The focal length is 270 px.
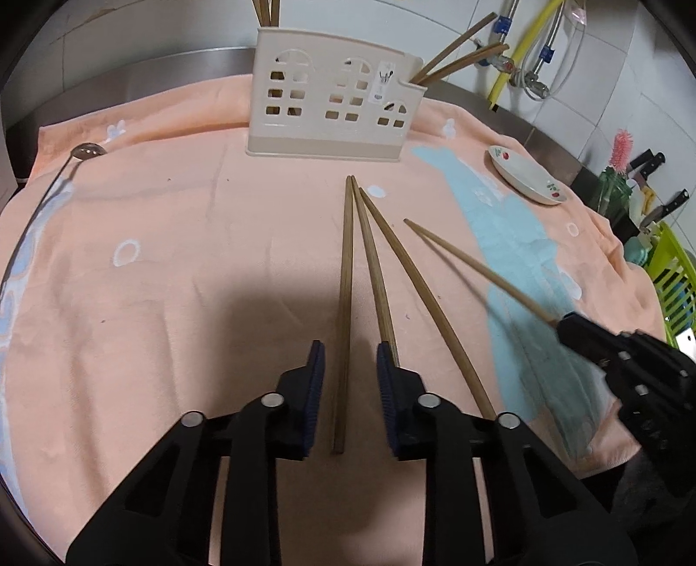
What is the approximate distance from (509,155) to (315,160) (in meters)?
0.441

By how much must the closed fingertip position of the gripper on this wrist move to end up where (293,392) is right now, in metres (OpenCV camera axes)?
(-0.019, 0.002, -0.049)

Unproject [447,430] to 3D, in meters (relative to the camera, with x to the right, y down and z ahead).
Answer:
(0.027, 0.042, 0.063)

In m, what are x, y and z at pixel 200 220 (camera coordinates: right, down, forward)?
(-0.115, -0.047, 0.179)

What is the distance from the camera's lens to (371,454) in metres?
0.112

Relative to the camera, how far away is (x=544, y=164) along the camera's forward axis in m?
0.489

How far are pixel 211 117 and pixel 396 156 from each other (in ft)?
0.812

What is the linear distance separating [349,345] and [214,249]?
4.36 inches

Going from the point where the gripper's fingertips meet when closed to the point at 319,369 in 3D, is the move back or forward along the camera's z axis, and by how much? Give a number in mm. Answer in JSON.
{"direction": "back", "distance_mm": 32}

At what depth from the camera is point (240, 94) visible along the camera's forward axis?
26.2 cm

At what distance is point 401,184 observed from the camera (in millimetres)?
281

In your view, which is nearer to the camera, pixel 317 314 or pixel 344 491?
pixel 344 491

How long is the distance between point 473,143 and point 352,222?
15.95 inches

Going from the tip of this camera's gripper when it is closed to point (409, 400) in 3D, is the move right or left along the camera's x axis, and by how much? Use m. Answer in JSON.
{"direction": "right", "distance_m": 0.020}

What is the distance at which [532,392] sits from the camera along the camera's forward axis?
15.3 cm

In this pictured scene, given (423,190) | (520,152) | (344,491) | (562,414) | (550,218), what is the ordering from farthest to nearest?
(520,152), (550,218), (423,190), (562,414), (344,491)

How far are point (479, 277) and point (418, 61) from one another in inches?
10.77

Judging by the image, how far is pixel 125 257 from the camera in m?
0.142

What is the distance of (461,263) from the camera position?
8.64 inches

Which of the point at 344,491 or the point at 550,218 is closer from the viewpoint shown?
the point at 344,491

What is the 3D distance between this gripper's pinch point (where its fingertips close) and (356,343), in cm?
2.0

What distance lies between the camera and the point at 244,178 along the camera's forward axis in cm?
22.2

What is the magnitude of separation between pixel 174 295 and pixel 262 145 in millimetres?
191

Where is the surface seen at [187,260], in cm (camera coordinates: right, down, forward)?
(-10.9, -1.4, 15.5)

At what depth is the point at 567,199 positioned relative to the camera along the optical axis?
0.384m

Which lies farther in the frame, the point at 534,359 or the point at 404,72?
the point at 404,72

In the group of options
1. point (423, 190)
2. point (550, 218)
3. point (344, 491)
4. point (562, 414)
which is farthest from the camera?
point (550, 218)
